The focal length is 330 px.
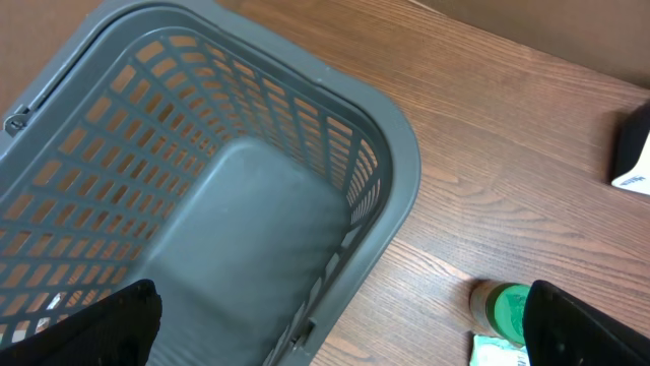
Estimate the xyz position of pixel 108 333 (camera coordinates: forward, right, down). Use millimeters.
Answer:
(76, -50, 35)

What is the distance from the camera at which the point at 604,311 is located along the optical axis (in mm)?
439

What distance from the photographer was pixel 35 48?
0.612 meters

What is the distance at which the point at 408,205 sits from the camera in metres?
0.218

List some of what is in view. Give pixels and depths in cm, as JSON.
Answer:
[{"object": "grey basket", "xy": [401, 153], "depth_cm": 22.5}]

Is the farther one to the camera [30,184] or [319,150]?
[319,150]

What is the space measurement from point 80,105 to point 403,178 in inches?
10.95

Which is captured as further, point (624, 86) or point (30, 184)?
point (624, 86)

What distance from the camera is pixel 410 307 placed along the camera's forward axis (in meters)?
0.462

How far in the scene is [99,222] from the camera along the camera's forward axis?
385 millimetres

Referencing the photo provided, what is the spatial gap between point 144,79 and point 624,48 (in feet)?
2.089

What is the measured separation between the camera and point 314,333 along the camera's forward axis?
0.204 m

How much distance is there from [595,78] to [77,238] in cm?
75.2

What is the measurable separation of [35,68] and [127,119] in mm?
447

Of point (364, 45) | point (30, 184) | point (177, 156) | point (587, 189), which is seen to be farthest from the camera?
point (364, 45)

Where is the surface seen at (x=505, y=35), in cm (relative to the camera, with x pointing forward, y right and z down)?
(54.2, 29.7, -24.6)

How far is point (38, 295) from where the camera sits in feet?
1.159

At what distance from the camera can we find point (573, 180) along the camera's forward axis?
482 mm
